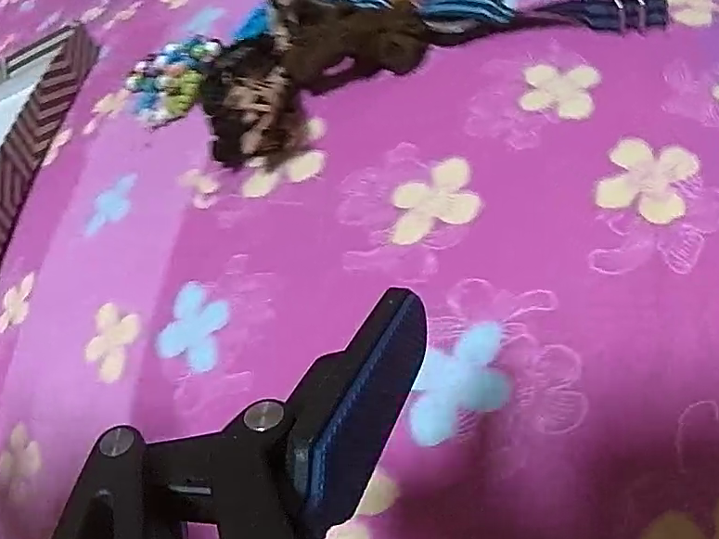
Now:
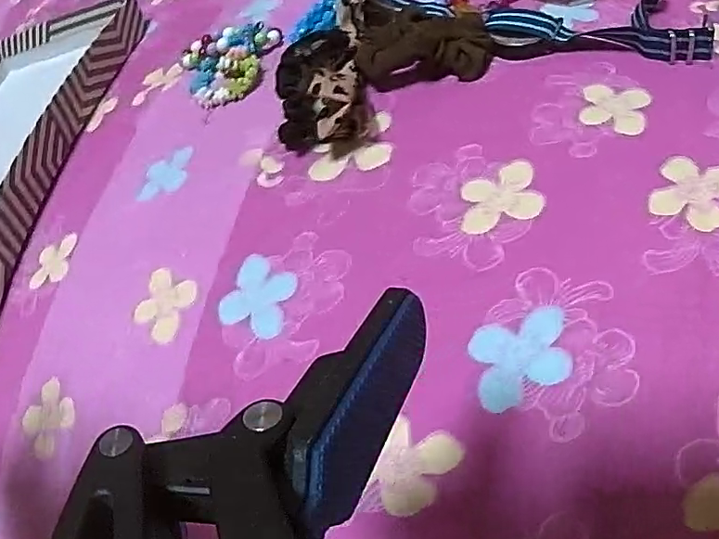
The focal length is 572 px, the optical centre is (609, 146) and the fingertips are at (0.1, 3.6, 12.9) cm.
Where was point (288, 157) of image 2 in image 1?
[224, 174]
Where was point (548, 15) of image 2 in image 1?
out of view
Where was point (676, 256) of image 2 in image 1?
[628, 255]
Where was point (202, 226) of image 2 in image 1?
[144, 256]
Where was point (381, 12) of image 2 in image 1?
[316, 11]
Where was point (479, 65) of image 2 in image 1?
[412, 56]
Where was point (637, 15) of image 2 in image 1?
out of view
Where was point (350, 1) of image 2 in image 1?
[279, 3]
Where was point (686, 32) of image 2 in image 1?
out of view
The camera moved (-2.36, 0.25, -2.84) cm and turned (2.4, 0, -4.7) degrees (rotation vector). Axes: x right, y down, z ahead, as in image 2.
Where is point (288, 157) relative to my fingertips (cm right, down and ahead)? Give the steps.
In image 1: (224, 174)
Lens distortion: too large to triangulate
Estimated depth ≈ 25.8 cm
Right of the camera ≈ -16.3 cm
Down from the camera ≈ 0.6 cm
Offset = (right, down, depth) - fingertips = (-16.3, 0.6, 25.8) - (0.1, 3.6, 12.9) = (-16.4, -3.0, 12.9) cm
Between the fingers? no
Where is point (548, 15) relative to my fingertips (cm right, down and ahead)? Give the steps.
In image 1: out of view, so can't triangulate
Estimated depth ≈ 32.4 cm
Right of the camera ≈ -3.5 cm
Down from the camera ≈ -7.6 cm
Offset = (right, down, depth) - fingertips = (-3.5, -7.6, 32.4) - (0.1, 3.6, 12.9) = (-3.6, -11.2, 19.5) cm
Between the fingers? no
